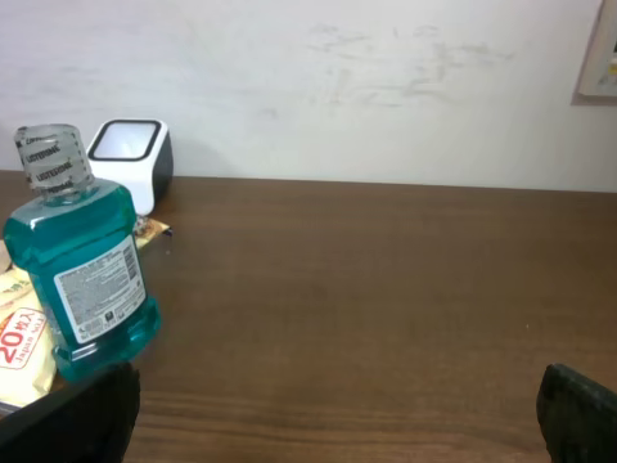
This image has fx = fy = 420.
Guess how far the point at (363,122) is from the lens. (Unit: inches)
I'd say 23.4 inches.
Point to the mouthwash bottle, then give the depth in inches. Don't guess: give absent if it isn't shown.
(76,263), 10.4 inches
Which is farther away in this picture, the point at (157,19) or the point at (339,178)?
That's the point at (339,178).
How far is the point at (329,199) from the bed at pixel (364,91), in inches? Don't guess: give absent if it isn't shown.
absent
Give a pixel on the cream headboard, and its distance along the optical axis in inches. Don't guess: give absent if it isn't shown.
absent
